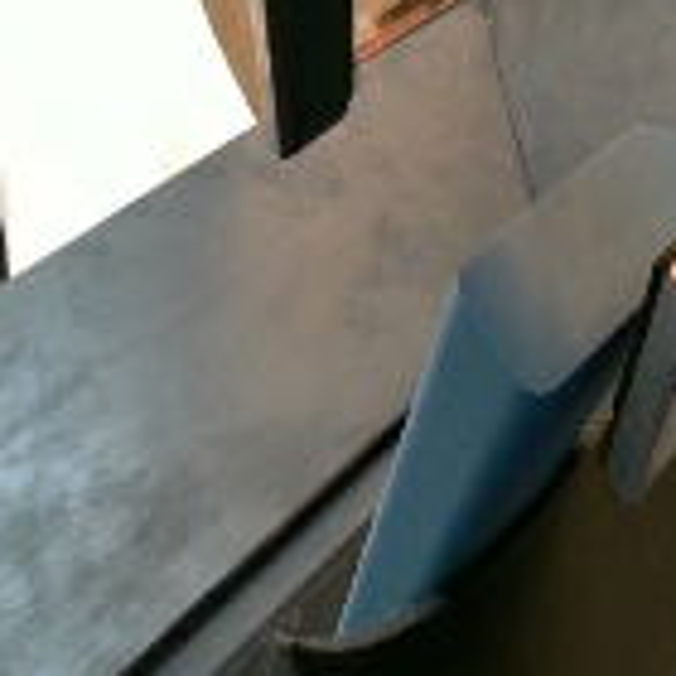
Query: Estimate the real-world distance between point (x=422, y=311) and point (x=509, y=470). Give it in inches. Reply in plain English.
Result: The actual distance between point (x=422, y=311) and point (x=509, y=470) is close to 13.0 in.
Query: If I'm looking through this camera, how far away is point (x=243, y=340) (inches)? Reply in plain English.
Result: Measured from the camera, point (x=243, y=340) is 17.1 in away.
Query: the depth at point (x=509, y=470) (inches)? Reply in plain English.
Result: Point (x=509, y=470) is at a depth of 4.8 in.
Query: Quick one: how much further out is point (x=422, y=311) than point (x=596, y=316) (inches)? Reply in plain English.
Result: How much farther point (x=422, y=311) is than point (x=596, y=316) from the camera: 13.4 in.
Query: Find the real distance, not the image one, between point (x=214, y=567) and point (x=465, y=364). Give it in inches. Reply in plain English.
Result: Going straight from point (x=214, y=567) to point (x=465, y=364) covers 10.8 in.
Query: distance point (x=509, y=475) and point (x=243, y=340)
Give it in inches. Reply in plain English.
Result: The vector from point (x=509, y=475) to point (x=243, y=340) has a length of 12.7 in.
